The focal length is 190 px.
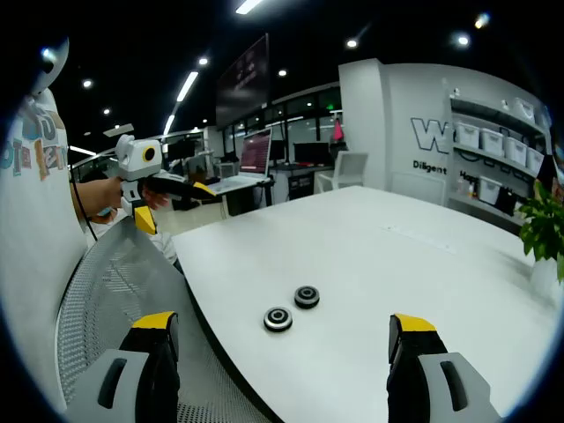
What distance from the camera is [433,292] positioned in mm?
273

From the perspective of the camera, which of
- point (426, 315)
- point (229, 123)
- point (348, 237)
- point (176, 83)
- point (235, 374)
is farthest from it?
point (176, 83)

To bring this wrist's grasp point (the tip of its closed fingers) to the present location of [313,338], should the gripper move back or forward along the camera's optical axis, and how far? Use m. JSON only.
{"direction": "forward", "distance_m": 0.104}

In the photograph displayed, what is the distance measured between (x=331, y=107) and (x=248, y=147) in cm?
286.4

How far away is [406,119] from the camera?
68.27 inches

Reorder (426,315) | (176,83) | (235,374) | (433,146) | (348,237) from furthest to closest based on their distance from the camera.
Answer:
(176,83) → (433,146) → (348,237) → (426,315) → (235,374)

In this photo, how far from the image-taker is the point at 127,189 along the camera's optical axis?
210 millimetres

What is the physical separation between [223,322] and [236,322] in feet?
0.074

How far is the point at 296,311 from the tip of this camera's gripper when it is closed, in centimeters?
17.9

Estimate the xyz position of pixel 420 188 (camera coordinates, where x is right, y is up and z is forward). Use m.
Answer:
(0.913, 0.239, 0.990)

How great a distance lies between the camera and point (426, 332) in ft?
0.208

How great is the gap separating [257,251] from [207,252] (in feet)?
0.451

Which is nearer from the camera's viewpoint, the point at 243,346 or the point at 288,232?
the point at 243,346

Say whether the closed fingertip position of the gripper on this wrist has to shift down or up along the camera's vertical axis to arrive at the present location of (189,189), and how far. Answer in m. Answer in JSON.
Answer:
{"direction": "up", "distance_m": 0.122}

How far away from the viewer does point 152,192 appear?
289 millimetres

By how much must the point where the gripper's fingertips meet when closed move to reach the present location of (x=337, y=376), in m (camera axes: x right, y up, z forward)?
(0.063, -0.130, 0.043)

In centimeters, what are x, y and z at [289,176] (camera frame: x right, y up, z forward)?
(6.0, 55.1, 213.5)

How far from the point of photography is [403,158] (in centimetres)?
197.3

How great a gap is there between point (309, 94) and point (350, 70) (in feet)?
4.343

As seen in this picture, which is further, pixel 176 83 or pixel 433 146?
pixel 176 83

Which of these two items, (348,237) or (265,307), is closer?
(265,307)

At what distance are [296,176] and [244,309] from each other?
2.042 metres

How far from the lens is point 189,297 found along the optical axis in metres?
0.333

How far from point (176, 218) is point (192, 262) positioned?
2.855 m

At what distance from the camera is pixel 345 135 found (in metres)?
2.303

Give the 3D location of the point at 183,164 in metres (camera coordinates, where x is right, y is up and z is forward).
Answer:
(-2.021, 1.195, 3.224)

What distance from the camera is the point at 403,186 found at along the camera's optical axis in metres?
1.109
